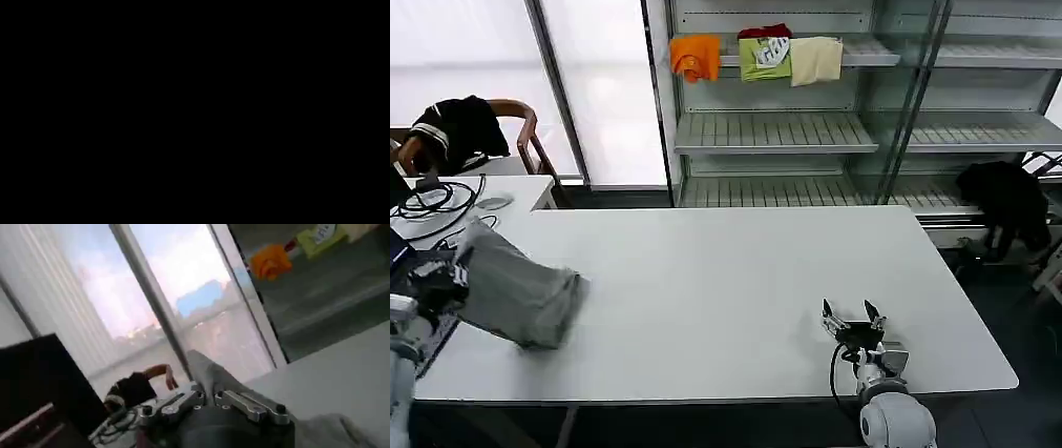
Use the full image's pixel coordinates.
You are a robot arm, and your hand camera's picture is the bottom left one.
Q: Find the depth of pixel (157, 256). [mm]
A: approx. 1671 mm
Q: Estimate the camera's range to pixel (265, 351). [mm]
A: approx. 1722 mm
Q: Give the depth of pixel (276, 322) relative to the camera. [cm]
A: approx. 125.2 cm
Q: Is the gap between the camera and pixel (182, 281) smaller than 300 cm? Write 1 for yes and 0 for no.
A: 1
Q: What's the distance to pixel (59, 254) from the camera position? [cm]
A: approx. 177.7 cm
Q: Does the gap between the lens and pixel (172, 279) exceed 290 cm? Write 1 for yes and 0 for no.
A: 0
